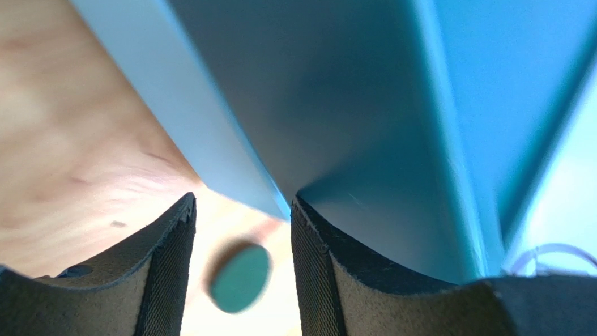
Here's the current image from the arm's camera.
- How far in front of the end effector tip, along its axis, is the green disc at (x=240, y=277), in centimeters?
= 2.2
